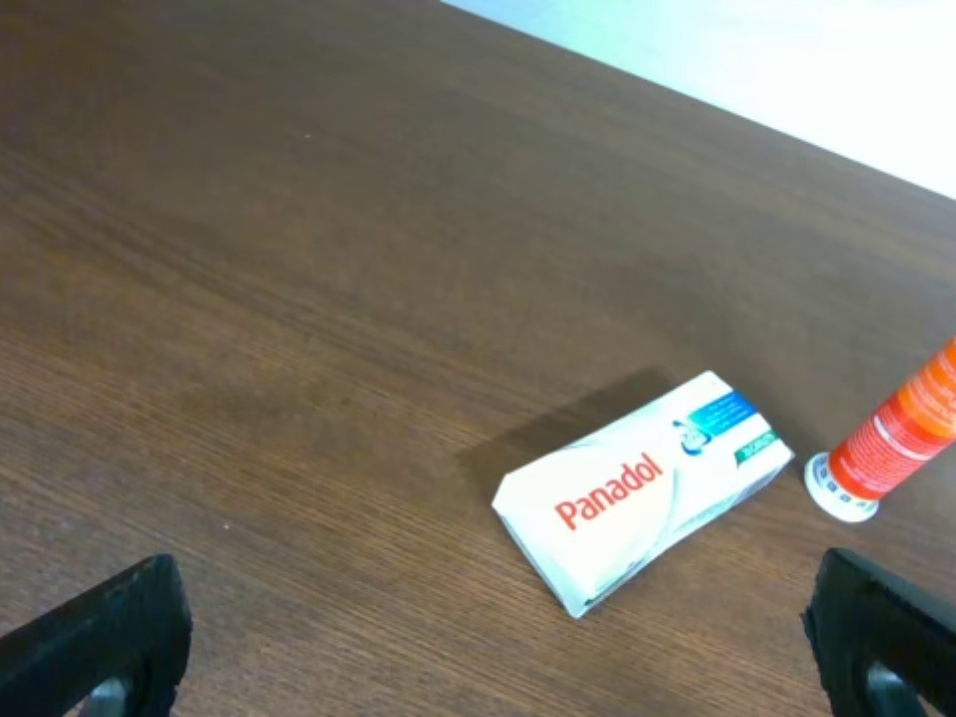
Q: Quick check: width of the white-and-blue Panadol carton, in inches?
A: approximately 1.9 inches
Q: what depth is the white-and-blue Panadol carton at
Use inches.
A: approximately 9.1 inches
